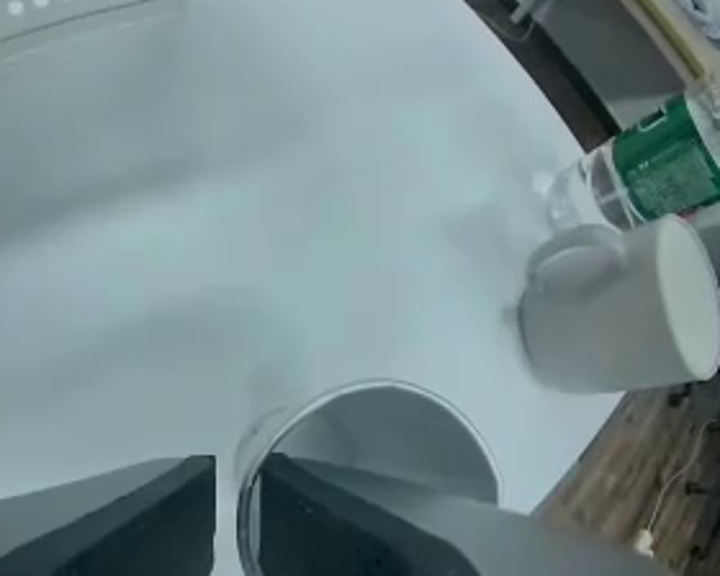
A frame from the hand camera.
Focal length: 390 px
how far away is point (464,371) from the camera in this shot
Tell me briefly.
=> Approximately 22.4 centimeters.
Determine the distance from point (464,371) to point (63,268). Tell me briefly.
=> About 21.5 centimeters apart.
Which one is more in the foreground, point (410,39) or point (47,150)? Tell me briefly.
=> Looks like point (47,150).
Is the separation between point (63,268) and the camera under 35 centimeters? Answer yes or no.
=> yes
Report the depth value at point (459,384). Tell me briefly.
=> 22.0 centimeters or so.
